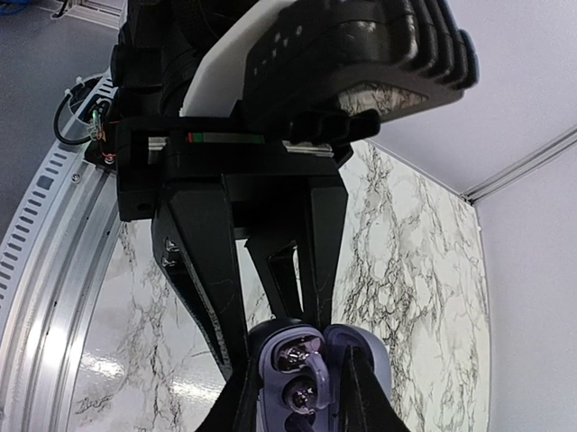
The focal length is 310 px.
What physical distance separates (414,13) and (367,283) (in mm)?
426

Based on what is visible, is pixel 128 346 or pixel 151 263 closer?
pixel 128 346

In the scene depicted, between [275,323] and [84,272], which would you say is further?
[84,272]

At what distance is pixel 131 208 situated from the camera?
114 mm

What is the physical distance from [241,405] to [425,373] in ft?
1.542

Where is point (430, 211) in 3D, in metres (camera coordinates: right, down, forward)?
(0.300, -0.004, 0.577)

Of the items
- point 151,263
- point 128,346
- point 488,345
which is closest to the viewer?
point 128,346

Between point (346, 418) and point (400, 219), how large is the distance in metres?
0.490

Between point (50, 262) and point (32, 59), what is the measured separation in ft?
1.043

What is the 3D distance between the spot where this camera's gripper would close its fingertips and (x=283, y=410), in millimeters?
19

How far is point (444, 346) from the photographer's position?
452 millimetres

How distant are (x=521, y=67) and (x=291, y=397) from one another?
0.644 m

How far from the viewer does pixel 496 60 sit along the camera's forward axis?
0.420 m

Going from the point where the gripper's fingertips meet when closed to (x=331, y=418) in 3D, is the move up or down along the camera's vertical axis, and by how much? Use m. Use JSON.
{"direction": "down", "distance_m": 0.024}

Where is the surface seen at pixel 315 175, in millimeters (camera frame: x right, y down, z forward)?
(13, -14, 117)

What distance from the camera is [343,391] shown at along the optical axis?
0.077 meters

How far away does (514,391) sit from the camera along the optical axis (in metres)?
0.441

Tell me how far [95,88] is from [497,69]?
671mm

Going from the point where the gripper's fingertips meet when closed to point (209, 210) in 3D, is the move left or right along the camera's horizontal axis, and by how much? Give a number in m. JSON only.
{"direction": "left", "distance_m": 0.023}

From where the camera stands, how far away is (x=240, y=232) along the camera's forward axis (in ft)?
0.509

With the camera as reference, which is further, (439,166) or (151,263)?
(439,166)

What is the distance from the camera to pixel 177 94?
0.135m

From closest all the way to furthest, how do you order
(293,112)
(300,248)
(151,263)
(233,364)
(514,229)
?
(293,112) → (233,364) → (300,248) → (151,263) → (514,229)

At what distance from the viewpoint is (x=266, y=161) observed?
0.351 ft

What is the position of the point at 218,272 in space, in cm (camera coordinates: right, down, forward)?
(-1.9, 1.8, 9.4)

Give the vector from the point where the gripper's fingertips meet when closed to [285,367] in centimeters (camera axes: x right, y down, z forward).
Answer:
(0.0, 0.0, 0.3)

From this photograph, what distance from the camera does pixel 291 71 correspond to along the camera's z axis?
54 mm
